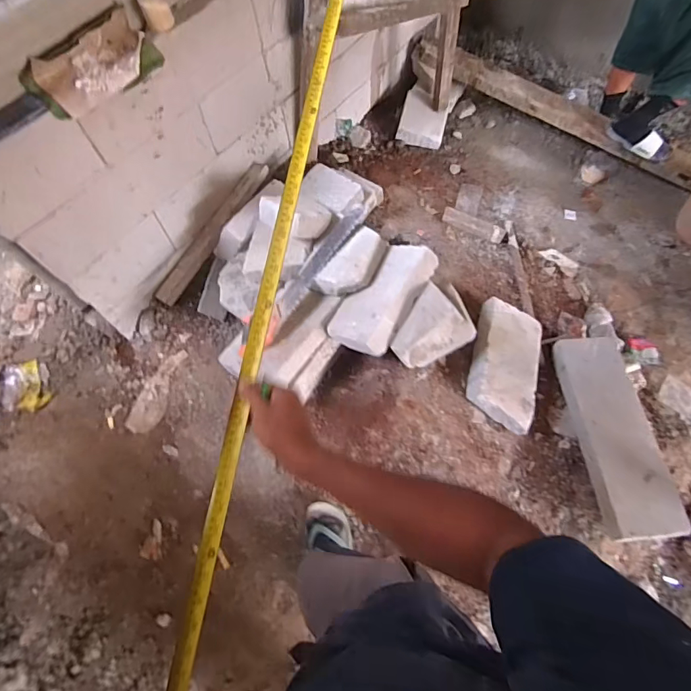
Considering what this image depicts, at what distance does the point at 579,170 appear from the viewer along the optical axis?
1893 millimetres

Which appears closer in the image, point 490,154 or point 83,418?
point 83,418

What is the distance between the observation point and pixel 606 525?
124.6 centimetres

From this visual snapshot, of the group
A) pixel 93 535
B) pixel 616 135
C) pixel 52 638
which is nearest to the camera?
pixel 52 638

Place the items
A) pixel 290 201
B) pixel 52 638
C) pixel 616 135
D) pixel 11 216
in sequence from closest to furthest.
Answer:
pixel 290 201 → pixel 11 216 → pixel 52 638 → pixel 616 135

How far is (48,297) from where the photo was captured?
181.9 centimetres

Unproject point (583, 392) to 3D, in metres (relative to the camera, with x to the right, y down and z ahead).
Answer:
(0.711, 0.135, 1.331)

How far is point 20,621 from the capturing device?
49.43 inches

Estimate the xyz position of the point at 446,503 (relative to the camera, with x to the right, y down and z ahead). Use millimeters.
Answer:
(100, 152, 451)

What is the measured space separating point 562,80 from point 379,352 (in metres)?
1.787

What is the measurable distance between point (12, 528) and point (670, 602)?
184.4 centimetres

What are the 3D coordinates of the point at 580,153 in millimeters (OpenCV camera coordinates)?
(1022, -838, 1876)

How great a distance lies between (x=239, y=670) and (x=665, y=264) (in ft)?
6.365

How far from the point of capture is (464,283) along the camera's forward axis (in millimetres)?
1589

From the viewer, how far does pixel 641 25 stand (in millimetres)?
1428

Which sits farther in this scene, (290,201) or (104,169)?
(104,169)

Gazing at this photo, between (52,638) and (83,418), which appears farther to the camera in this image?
(83,418)

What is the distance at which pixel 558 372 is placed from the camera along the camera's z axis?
1465mm

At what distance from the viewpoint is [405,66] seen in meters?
1.992

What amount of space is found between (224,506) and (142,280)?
113.9 centimetres

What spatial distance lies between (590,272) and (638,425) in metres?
0.658

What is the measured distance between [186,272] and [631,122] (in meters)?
1.786

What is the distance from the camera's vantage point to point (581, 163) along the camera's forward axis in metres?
1.882
